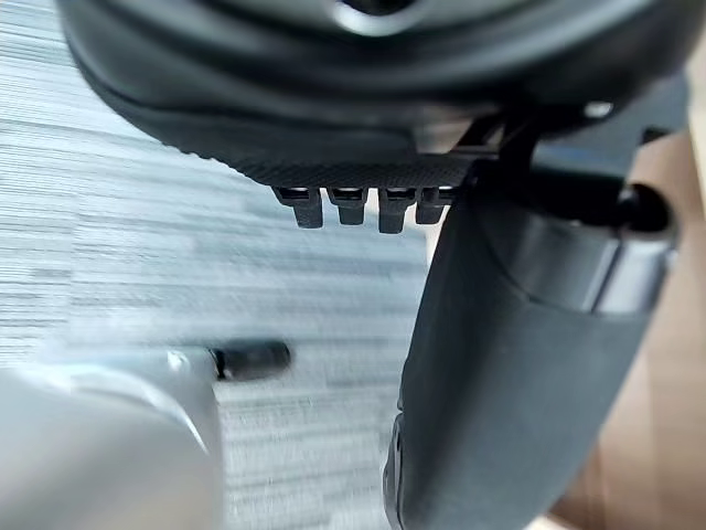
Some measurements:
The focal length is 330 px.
- depth of point (536, 36) (millimeters): 36
- point (239, 426) observed depth (millimeters): 530
- viewer distance to point (30, 187) (millimeters): 472
- straight-line distance point (84, 180) to point (162, 304) (millimeters): 219
- depth order point (360, 341) vs point (162, 304) - farther: point (360, 341)
